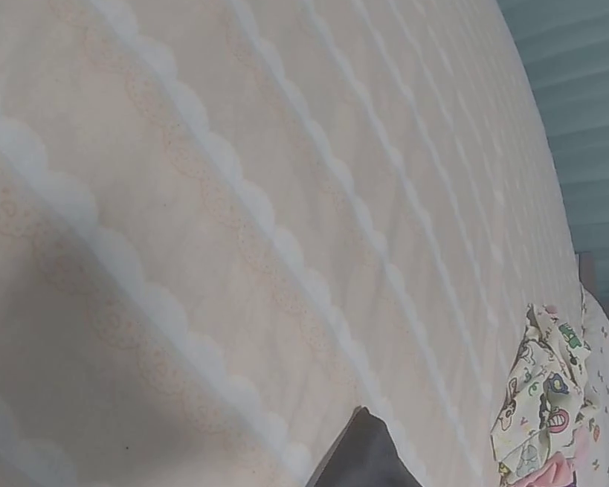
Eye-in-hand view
Input: The spot at column 296, row 375 and the spot at column 323, row 24: which is further from the camera?
Output: the spot at column 323, row 24
Input: Length of the straight line joining the spot at column 204, row 210 and the spot at column 593, row 163? A rough figure will do. Say it as you would aloud.
Output: sixty-seven inches
Input: The spot at column 410, row 346 and the spot at column 204, row 210: which one is nearer to the camera?
Output: the spot at column 204, row 210
Input: Estimate how far from the lens the spot at column 455, row 325 is. A rough figure will do. Say it as you would aloud.
Output: fourteen inches
Input: How far away does the spot at column 12, row 169 sit from the point where this was shot? A rough figure will do. Say it as you would aloud.
Output: five inches
Input: The spot at column 593, row 163 — depth? A rough figure will do. Say it as you would aloud.
Output: fifty-four inches
